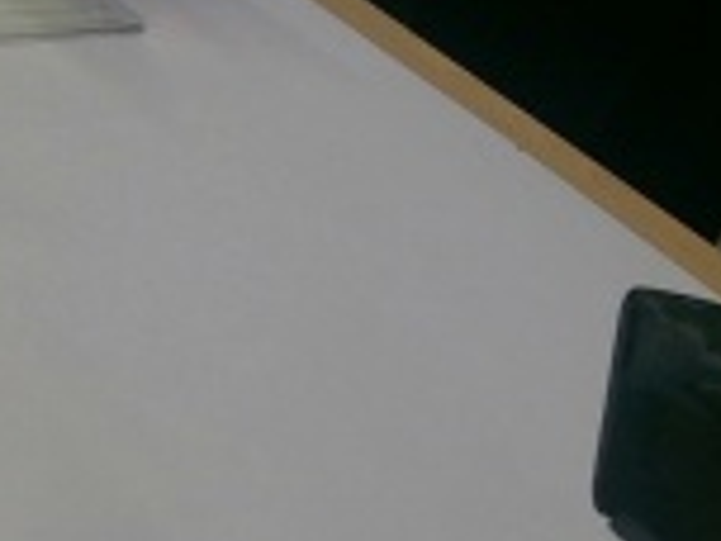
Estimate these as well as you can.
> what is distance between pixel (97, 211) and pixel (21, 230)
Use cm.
2.9 cm
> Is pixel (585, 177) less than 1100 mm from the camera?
Yes
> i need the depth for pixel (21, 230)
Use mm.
279 mm
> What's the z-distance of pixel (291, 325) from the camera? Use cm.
30.5 cm
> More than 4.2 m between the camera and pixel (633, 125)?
No
